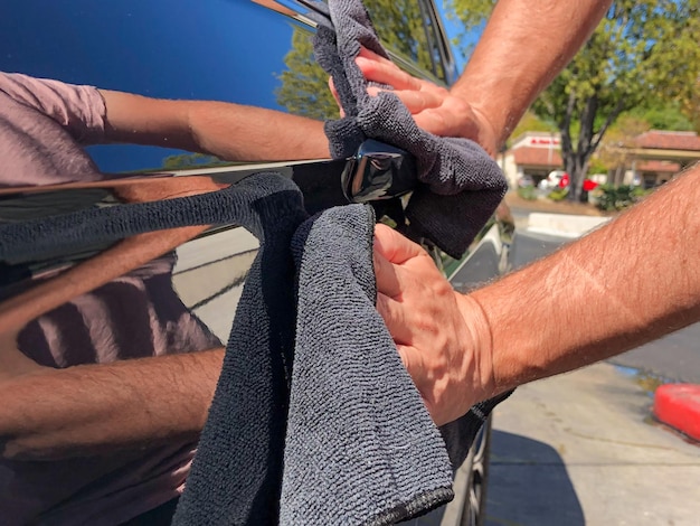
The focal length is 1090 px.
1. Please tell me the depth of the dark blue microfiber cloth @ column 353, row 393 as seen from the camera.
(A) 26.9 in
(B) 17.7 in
(A) 26.9 in
